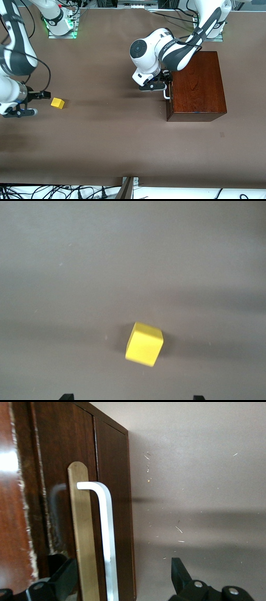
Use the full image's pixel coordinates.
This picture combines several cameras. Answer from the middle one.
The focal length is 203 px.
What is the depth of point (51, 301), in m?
0.349
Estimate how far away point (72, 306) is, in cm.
35.2
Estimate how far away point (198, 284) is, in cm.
33.9
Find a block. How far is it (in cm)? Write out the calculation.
Position in the image: (144, 344)
Edge pixels: (138, 363), (151, 326)
Span in pixels = sqrt((151 - 138)**2 + (363 - 326)**2) = 39 px
Real span ~ 6.8 cm
Depth = focal length * real span / span in pixels = 203 * 6.8 / 39 = 35.4 cm
